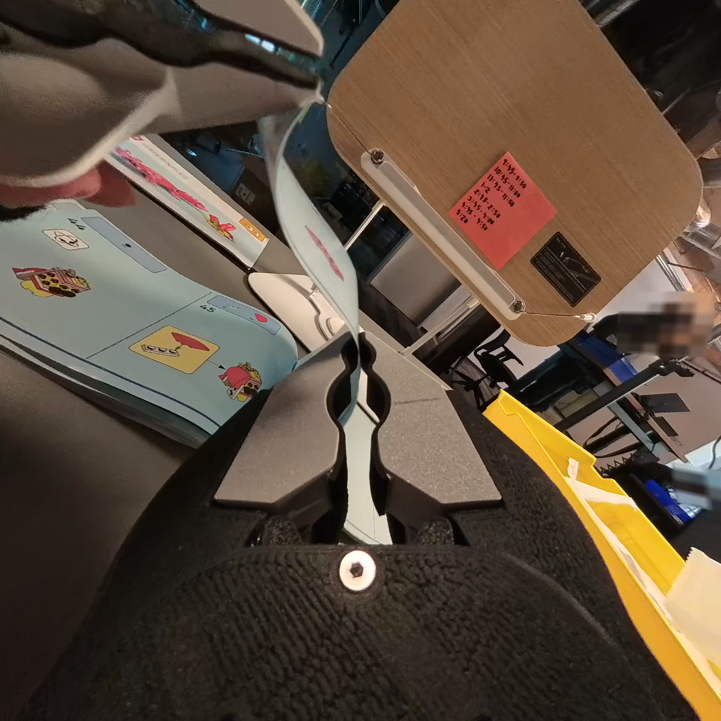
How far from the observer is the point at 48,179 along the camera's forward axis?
0.201 feet

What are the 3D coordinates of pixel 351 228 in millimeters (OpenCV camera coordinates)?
(-125, -1796, 4115)

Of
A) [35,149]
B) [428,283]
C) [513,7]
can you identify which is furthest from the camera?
[428,283]

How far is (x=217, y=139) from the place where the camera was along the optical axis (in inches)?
136.17

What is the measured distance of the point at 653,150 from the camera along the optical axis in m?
0.289

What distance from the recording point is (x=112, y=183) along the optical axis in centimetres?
11.9

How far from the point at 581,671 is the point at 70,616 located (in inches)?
5.26

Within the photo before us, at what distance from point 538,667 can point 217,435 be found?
0.077 m

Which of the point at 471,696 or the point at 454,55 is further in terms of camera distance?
the point at 454,55

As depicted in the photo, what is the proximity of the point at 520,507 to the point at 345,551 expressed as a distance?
0.038m

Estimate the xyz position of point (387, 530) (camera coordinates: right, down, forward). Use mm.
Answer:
(19, 117, 208)

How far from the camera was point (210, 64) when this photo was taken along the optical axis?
76 mm

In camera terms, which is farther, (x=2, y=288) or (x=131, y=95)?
(x=2, y=288)

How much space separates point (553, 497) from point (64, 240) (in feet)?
0.882

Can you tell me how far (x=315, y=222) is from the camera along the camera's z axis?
0.365 ft

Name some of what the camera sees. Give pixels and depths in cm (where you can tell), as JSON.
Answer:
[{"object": "wooden board", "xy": [507, 97], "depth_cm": 27.8}, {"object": "light blue instruction booklet", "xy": [117, 312], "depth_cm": 17.0}, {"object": "white stand", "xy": [284, 296], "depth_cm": 33.6}, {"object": "red note", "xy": [503, 210], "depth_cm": 29.6}, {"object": "yellow bin", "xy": [585, 487]}]

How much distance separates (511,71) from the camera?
0.899 feet

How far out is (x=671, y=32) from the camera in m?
2.204
